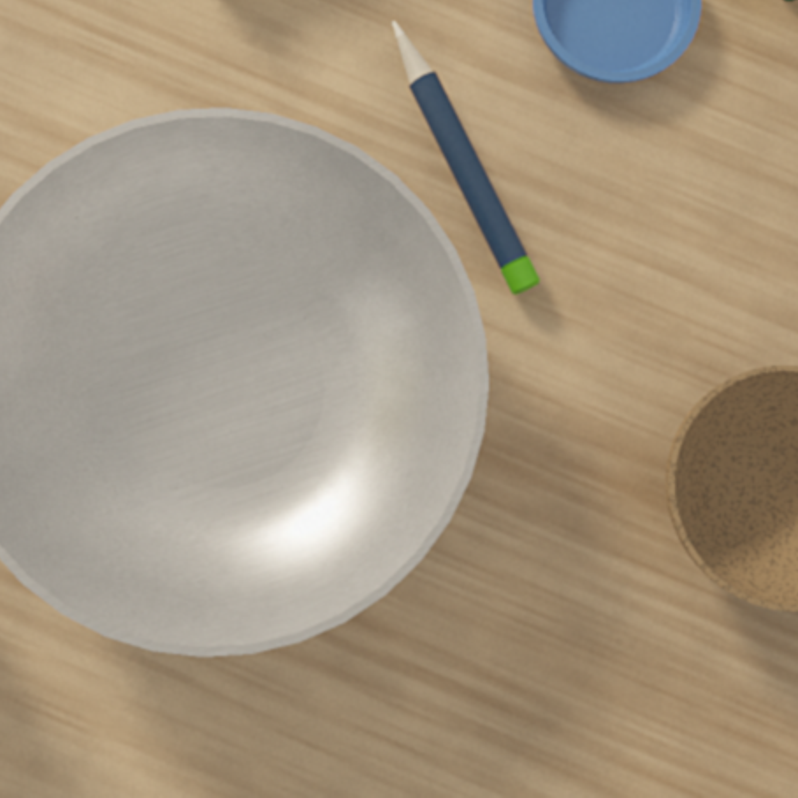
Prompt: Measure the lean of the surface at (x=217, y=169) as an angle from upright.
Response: around 40 deg

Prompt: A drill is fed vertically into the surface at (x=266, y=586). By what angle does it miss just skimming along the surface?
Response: around 42 deg

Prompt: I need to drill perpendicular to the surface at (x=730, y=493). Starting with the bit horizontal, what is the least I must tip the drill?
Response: around 90 deg

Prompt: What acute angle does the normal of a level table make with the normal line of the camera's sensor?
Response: around 7 deg

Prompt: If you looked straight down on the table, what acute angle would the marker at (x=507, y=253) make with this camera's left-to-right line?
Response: around 64 deg

